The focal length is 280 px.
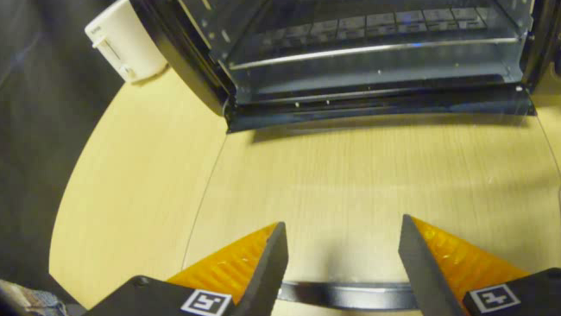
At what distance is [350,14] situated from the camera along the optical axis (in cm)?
25.4

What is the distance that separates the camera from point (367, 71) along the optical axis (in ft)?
0.72

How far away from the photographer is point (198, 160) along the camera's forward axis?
286 millimetres

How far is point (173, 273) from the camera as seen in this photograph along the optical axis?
22.2 centimetres

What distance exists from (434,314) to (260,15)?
1.061 ft

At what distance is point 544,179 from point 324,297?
0.602 ft

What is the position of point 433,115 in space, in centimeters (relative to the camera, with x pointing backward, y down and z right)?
(-20.8, -3.9, 12.6)

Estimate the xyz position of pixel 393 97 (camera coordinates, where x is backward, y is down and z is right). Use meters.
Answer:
(-0.195, -0.051, 0.084)

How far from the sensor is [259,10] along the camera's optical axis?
27.2 cm

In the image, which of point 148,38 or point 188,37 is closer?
point 188,37

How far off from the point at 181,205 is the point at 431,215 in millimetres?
216

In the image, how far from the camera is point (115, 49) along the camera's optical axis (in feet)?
1.21

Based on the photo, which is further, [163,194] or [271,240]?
[163,194]

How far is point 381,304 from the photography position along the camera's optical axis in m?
0.14

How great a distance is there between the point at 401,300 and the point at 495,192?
0.11m

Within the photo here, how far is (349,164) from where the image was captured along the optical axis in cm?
21.6

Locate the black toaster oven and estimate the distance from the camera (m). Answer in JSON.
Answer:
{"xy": [385, 4], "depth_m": 0.246}

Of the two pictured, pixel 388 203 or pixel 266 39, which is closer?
pixel 388 203
